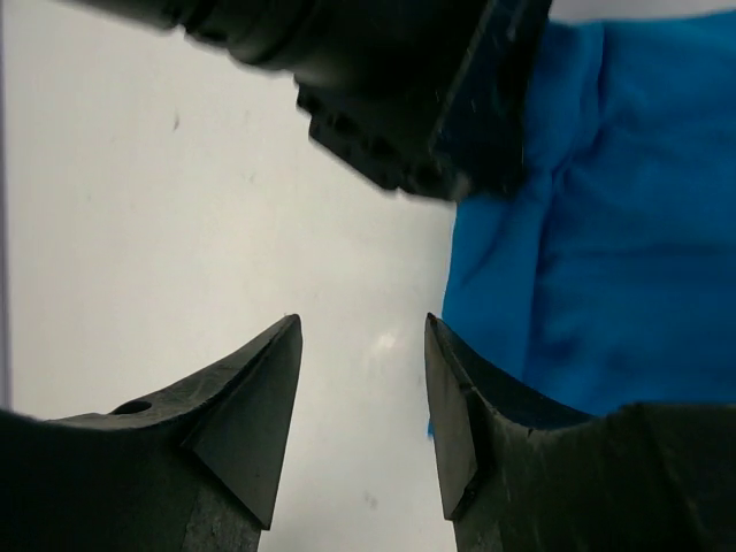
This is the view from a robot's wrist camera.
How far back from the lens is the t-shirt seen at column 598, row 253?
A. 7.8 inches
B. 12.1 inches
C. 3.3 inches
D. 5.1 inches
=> A.
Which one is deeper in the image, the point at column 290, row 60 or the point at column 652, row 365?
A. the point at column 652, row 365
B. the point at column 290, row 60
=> A.
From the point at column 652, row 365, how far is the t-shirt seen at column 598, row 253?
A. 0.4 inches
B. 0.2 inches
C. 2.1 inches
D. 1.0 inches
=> C.
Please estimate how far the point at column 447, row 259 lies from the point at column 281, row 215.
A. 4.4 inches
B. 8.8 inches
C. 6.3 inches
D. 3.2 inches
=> A.
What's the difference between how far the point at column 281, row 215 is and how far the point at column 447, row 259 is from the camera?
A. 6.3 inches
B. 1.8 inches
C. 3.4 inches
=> B.
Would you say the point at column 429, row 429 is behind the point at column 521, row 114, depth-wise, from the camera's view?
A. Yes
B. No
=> A.
